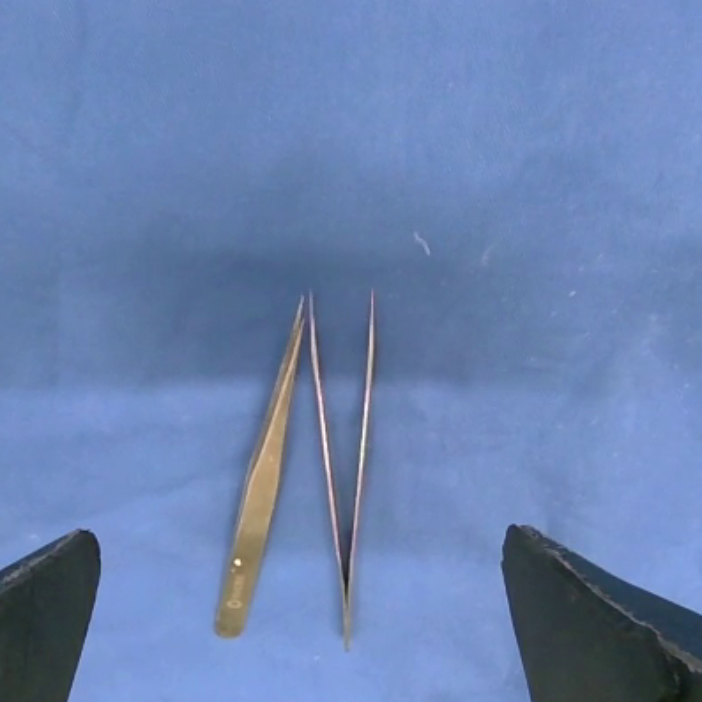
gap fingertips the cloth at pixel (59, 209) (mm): 100
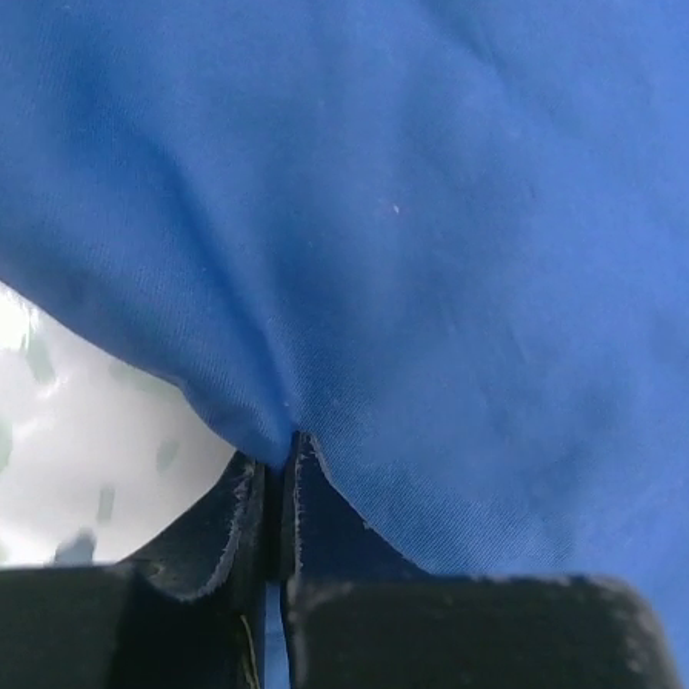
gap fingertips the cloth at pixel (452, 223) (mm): 66
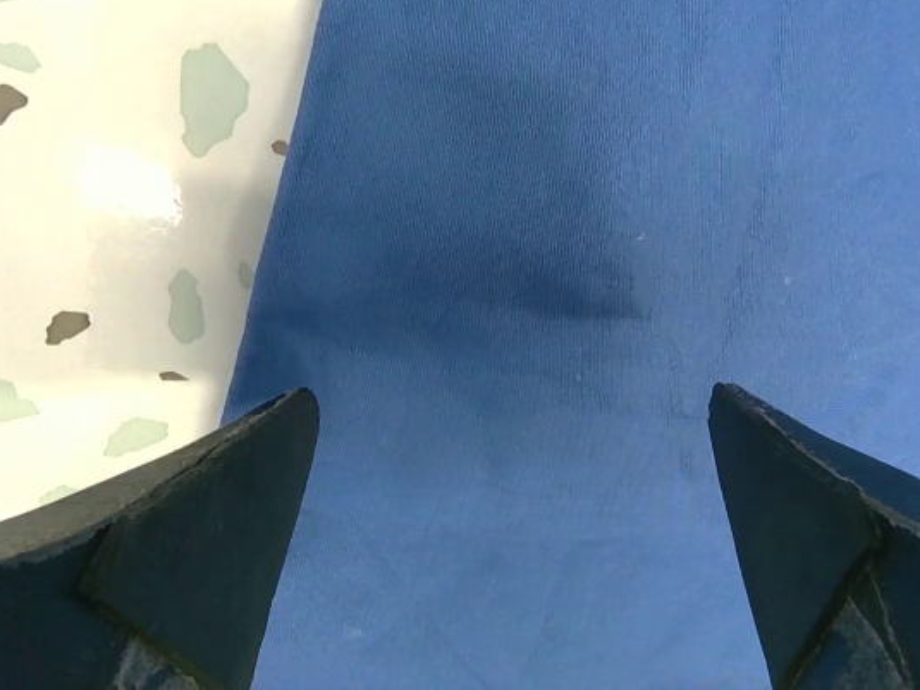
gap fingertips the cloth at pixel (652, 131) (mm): 67
